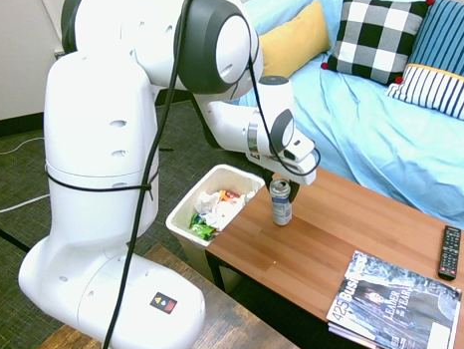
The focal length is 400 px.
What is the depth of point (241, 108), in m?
0.815
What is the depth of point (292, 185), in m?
0.999
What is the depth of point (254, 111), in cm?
80.1
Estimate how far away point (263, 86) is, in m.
0.819
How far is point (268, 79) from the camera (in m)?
0.831
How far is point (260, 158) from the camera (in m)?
1.006
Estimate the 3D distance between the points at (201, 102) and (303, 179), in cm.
34.2
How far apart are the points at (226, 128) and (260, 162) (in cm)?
23.0
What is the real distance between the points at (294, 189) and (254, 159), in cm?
13.2
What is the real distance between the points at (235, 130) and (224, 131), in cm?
2.3
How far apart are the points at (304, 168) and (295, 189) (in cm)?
11.0
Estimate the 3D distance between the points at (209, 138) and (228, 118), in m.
0.059
